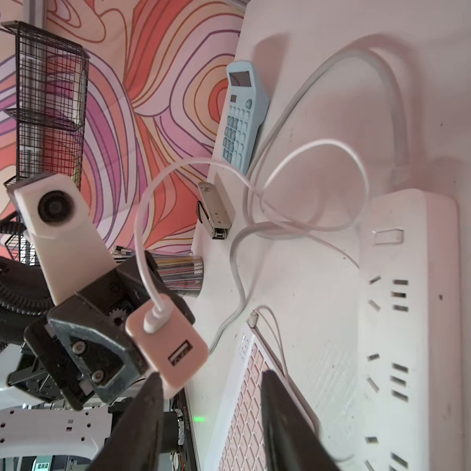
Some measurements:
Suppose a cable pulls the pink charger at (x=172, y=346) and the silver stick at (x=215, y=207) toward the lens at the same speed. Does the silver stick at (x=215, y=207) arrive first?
No.
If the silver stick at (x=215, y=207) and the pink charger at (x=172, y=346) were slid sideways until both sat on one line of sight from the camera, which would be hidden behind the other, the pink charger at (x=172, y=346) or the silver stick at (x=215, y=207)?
The silver stick.
